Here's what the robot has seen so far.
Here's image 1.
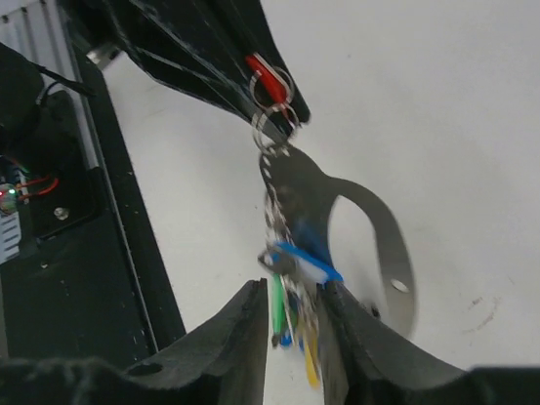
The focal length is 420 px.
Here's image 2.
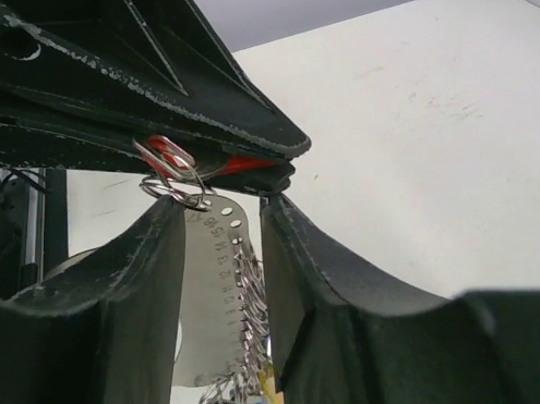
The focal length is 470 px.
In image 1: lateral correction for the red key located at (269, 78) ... left
